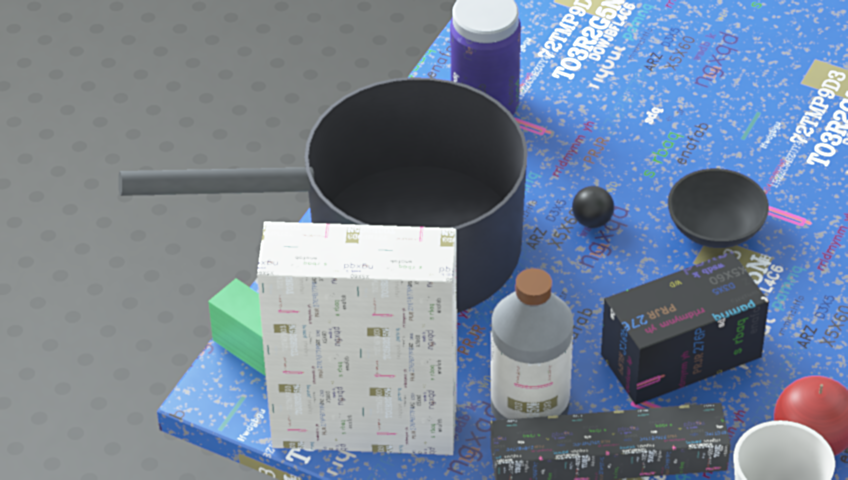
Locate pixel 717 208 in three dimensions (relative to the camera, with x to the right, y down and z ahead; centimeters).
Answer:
(27.5, -3.0, 239.5)

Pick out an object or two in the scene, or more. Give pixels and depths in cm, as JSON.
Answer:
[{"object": "ball", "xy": [593, 207], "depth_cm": 235.6}]

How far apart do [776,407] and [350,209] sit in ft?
1.51

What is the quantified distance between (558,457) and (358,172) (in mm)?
401

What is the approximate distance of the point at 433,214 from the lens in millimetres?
2393

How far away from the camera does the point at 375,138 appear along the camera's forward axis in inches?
94.46

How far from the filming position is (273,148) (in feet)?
10.89

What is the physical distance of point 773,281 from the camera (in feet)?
7.67

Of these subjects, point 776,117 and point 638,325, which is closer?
point 638,325

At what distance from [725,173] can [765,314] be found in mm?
207

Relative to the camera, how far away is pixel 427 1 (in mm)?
3513

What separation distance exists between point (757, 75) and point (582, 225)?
27.8cm

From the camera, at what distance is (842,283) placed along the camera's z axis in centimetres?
233.4

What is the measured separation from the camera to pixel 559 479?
217.5 centimetres

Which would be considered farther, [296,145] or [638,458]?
[296,145]

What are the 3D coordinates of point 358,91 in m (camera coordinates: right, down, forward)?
(-0.060, -0.136, 2.347)

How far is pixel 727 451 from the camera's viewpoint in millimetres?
2168

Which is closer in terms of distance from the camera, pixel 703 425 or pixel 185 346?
pixel 703 425
